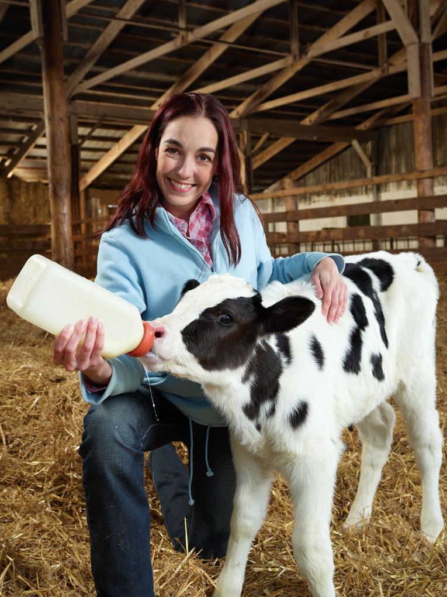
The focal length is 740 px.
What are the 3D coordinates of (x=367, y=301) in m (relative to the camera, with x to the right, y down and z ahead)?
(0.51, 0.01, 2.62)

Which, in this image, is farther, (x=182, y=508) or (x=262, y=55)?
(x=262, y=55)

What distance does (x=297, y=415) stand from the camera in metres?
2.13

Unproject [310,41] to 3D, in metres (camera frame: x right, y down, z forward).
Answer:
(1.79, -5.29, 15.05)

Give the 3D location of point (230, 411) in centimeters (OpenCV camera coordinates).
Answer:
(2, 32, 210)

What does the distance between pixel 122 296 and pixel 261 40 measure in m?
13.6

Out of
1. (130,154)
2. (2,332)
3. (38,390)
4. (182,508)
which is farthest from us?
(130,154)

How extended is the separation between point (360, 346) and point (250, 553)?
826 millimetres

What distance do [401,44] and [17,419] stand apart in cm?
1425

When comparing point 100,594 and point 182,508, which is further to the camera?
point 182,508

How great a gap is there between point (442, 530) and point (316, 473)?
2.78 feet

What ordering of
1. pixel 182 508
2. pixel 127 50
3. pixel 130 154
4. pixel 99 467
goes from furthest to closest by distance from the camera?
pixel 130 154, pixel 127 50, pixel 182 508, pixel 99 467

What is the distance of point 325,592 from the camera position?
2142mm

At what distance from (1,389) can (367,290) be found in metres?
2.59

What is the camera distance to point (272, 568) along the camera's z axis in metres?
2.50

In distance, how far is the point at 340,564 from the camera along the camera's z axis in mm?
2462

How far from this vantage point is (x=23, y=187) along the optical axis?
56.3 feet

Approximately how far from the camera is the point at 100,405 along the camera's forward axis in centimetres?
220

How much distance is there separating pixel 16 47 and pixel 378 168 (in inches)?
440

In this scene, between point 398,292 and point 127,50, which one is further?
point 127,50

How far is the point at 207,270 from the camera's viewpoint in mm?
2408

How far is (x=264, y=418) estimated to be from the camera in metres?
2.12

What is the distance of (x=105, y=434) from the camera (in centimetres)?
213
